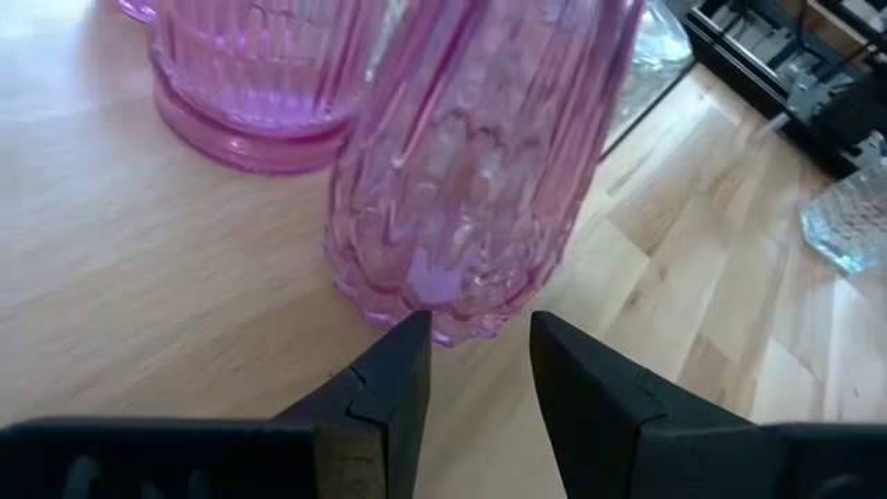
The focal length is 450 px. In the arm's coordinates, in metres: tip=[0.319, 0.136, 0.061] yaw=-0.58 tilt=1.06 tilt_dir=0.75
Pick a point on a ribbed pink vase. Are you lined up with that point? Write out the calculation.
Ribbed pink vase: at (463, 173)
Going straight down, the gripper lands at: (443, 375)
Gap right in the picture ≈ -0.018 m (measured parallel to the ground, though from here the point appears right of the landing spot)
Gap up in the picture ≈ 0.020 m
Picture right, in the arm's axes = (cos(yaw), sin(yaw)) = (cos(-0.58), sin(-0.58)) = (0.836, -0.548)
Picture up, in the arm's axes = (-sin(yaw), cos(yaw)) = (0.548, 0.836)
Move = gap right × picture right + gap up × picture up = -0.018 × (0.836, -0.548) + 0.020 × (0.548, 0.836) = (-0.004, 0.027) m
New position = tip + move = (0.319, 0.136) + (-0.004, 0.027) = (0.315, 0.163) m
Distance to move = √((-0.004)² + 0.027²) = 0.027 m
Lined up (within 0.02 m)? 0.027 ≥ 0.02, so no
